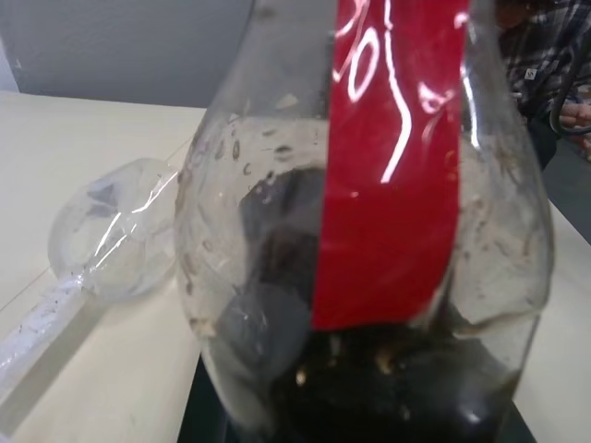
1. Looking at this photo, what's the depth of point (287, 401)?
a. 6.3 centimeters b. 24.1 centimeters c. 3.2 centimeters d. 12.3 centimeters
a
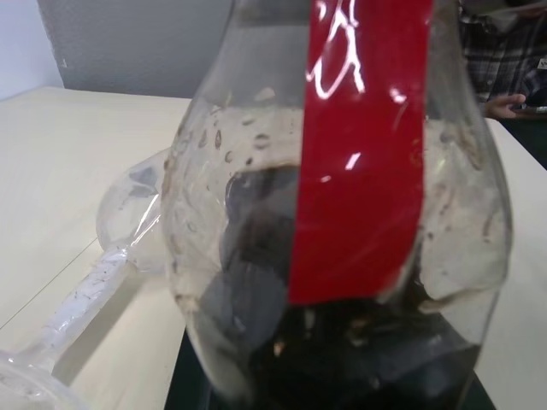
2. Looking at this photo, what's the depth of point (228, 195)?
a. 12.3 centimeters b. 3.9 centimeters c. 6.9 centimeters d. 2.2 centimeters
a
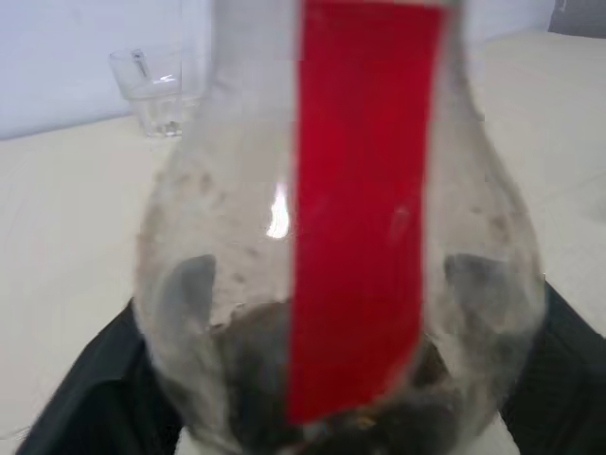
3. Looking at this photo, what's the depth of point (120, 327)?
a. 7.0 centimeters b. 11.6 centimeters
a
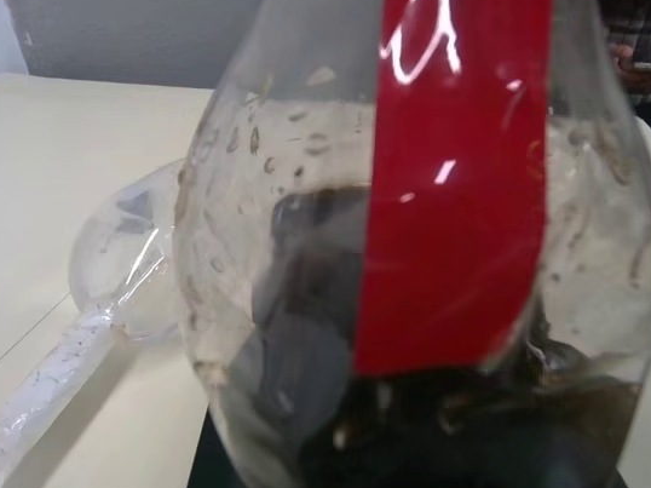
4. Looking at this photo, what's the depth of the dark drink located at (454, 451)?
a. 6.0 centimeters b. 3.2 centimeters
a
